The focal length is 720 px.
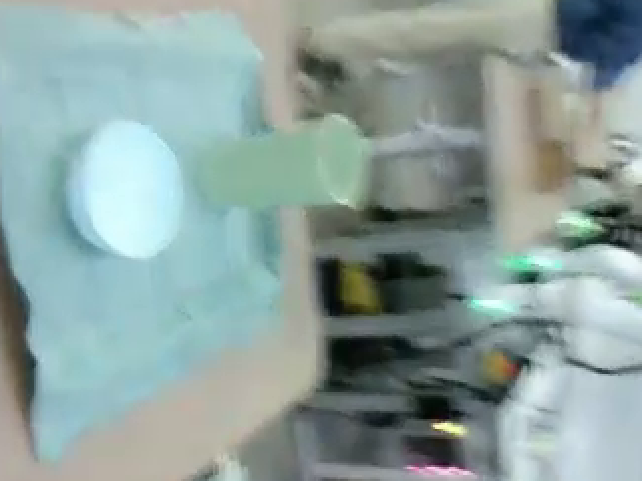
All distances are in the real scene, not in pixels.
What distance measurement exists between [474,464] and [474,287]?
939 mm

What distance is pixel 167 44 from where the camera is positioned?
0.72 metres

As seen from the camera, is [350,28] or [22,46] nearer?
[22,46]

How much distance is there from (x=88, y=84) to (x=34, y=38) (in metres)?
0.08

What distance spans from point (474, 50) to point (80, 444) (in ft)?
7.41

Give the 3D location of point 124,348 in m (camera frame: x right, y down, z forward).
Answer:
(-0.179, 0.094, 0.631)

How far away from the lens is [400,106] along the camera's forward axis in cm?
373.0

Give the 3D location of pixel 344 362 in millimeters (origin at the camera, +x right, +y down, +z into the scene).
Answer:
(86, 450, 2640)

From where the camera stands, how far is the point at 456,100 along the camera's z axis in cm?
387.0

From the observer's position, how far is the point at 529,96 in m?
2.65

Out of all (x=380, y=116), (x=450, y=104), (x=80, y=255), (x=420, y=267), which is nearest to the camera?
(x=80, y=255)

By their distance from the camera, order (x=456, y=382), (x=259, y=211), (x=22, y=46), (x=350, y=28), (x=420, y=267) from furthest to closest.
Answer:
(x=420, y=267), (x=350, y=28), (x=456, y=382), (x=259, y=211), (x=22, y=46)

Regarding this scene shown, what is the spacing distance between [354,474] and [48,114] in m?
2.37

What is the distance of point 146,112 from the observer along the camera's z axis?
0.70 metres

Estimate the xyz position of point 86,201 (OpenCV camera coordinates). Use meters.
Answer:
(-0.187, -0.034, 0.558)

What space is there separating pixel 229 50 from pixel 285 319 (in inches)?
13.48

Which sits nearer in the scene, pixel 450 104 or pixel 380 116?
pixel 380 116

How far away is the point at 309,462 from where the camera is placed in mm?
2734

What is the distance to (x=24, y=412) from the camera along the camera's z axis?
54.5 centimetres

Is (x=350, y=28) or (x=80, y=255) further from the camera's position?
(x=350, y=28)

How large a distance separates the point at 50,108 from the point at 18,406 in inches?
9.77

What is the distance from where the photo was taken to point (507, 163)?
2.30 m

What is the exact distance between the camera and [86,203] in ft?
1.83
